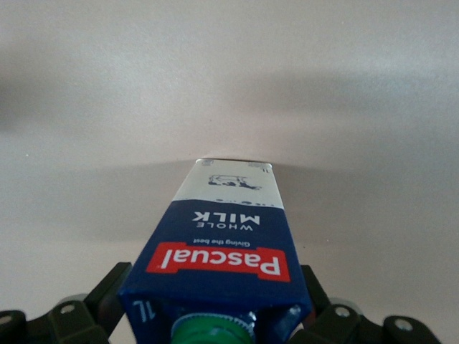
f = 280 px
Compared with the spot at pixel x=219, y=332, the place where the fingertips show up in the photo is higher.
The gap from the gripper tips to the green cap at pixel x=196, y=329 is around 2.6 in.
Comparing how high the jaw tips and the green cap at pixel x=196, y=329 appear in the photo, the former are higher.
